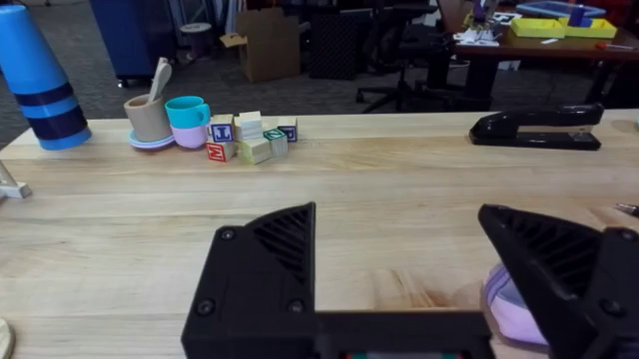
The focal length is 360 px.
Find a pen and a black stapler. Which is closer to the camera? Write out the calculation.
Pen: at (629, 208), depth ~ 43.7 cm
Black stapler: at (555, 129), depth ~ 54.8 cm
Comparison: 43.7 < 54.8
Answer: pen
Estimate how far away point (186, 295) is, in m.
0.352
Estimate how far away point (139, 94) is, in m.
2.936
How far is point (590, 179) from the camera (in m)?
0.493
